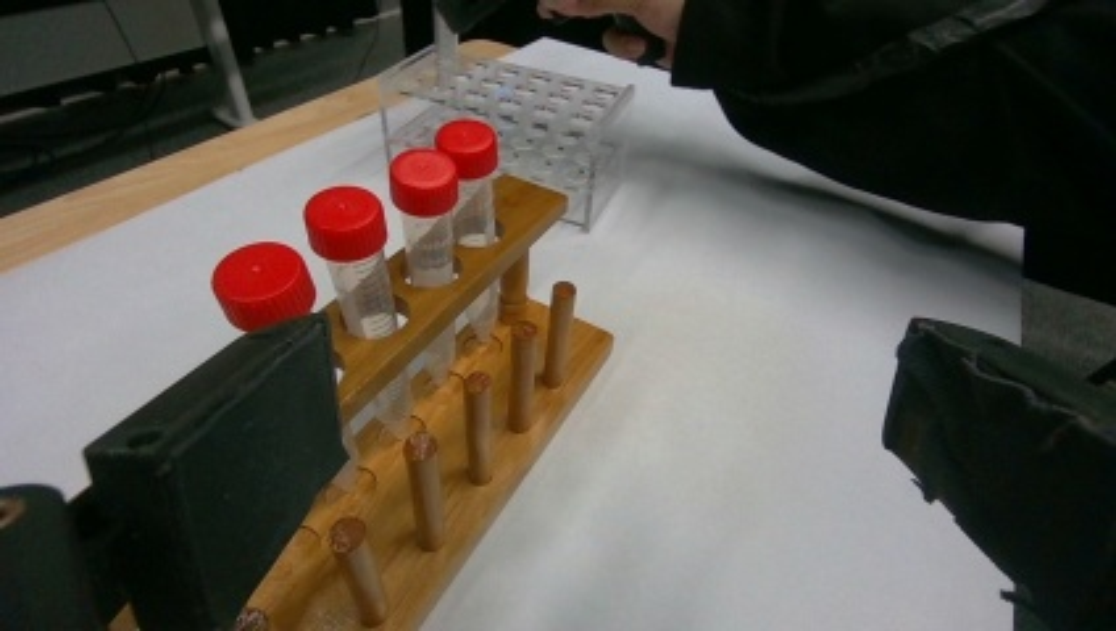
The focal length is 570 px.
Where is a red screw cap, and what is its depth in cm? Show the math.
Position in the image: (425, 172)
Endpoints: (390, 184), (456, 184)
Size in the image = 456 - 390 = 66 px
Real size ~ 1.9 cm
Distance from the camera = focal length * real size / size in the image = 570 * 1.9 / 66 = 16.4 cm
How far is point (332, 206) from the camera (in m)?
0.153
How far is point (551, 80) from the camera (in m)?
0.395
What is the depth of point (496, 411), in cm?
25.2
